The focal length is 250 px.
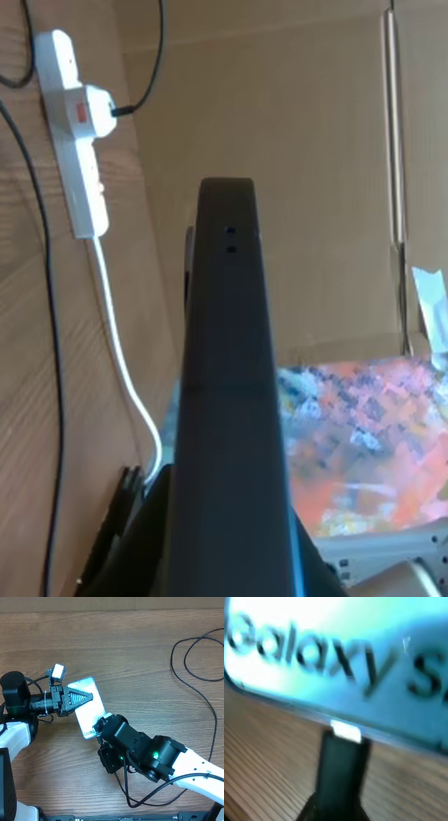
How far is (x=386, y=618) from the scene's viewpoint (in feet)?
0.158

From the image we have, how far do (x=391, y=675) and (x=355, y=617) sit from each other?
0.014m

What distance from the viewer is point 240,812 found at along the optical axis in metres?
0.277

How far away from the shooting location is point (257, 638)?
2.27 inches

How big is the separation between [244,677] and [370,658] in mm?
31

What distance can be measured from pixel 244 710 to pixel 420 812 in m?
0.213

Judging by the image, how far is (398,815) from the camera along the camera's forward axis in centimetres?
21.6

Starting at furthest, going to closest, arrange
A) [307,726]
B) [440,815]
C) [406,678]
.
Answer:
[307,726]
[440,815]
[406,678]

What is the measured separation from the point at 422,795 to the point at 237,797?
20.1 centimetres

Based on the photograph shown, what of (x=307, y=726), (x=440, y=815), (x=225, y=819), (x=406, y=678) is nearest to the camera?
(x=406, y=678)

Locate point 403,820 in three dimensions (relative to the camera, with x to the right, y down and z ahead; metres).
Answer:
(0.059, 0.098, 0.214)

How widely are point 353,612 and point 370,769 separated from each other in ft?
0.644

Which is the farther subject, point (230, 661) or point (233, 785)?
point (233, 785)

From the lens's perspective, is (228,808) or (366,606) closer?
(366,606)

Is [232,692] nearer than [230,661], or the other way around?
[230,661]

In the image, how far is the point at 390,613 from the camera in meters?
0.048

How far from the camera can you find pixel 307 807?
77 millimetres

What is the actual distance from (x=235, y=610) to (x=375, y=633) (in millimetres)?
33

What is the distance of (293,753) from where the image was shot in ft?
0.851

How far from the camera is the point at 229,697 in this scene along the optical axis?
297mm

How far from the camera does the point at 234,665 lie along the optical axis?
0.201 feet

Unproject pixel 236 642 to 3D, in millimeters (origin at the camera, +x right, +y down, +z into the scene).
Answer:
(-24, -16, 60)

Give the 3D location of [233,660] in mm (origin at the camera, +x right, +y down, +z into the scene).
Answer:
(-25, -12, 61)
